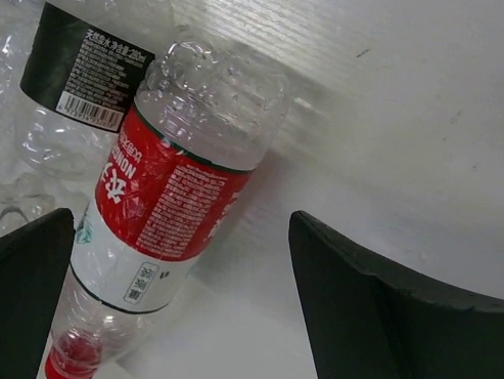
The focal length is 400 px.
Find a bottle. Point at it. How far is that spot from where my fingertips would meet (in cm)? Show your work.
Where the fingertips would meet: pixel (179, 218), depth ≈ 14.9 cm
Bottle: pixel (107, 20), depth ≈ 17.8 cm
Ahead = object depth - fingertip depth = 17.8 - 14.9 = 2.9 cm
Right of the fingertips ≈ -3.3 cm
Down from the fingertips ≈ -8.4 cm
Distance = √(ahead² + right² + down²) = √(2.9² + (-3.3)² + (-8.4)²) = 9.5 cm
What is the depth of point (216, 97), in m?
0.169
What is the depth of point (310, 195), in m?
0.199
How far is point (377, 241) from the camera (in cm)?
18.9
